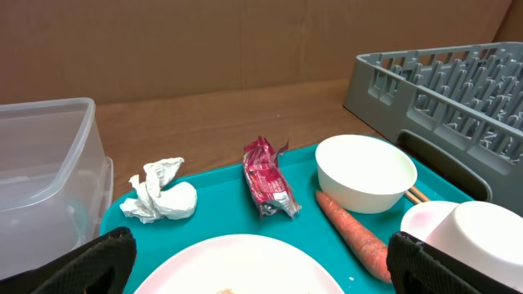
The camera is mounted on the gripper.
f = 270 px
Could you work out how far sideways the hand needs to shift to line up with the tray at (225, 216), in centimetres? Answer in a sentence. In the left-right direction, the tray at (225, 216) is displaced from the claw by 4.2 centimetres left.
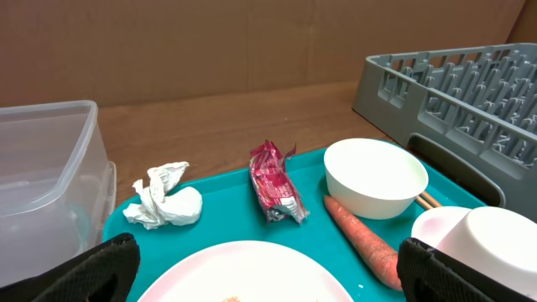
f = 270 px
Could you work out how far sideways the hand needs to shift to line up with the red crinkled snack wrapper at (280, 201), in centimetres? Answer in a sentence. In the left-right direction, the red crinkled snack wrapper at (280, 201) is displaced from the claw by 1.4 centimetres right.
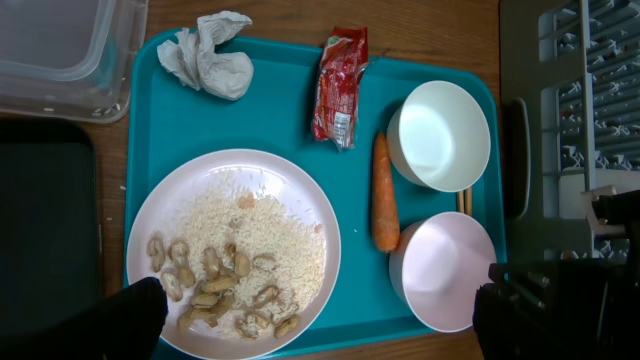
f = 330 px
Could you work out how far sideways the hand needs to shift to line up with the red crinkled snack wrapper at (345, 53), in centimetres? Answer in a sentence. In the left-right direction, the red crinkled snack wrapper at (345, 53) is displaced from the claw by 2.6 centimetres right.
